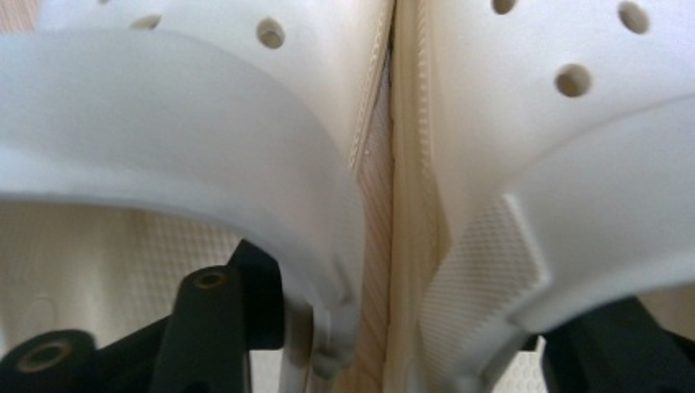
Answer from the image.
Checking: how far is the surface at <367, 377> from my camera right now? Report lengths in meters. 0.130 meters
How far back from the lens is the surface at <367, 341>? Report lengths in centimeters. 13.3 centimeters
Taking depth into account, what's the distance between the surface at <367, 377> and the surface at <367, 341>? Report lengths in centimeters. 1.3 centimeters
